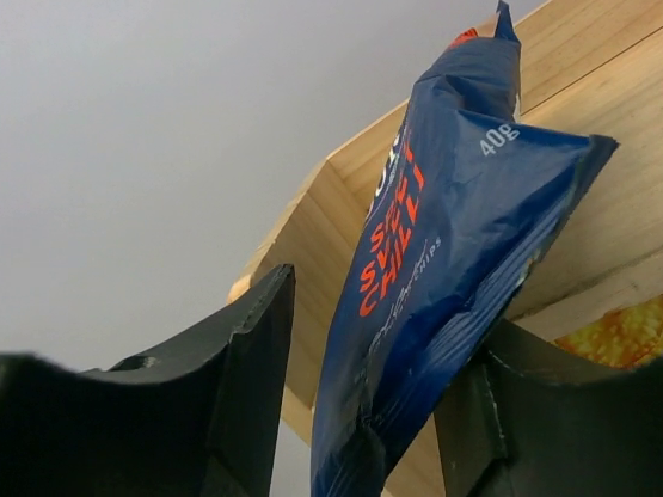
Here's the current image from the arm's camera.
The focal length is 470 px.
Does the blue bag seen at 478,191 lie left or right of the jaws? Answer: right
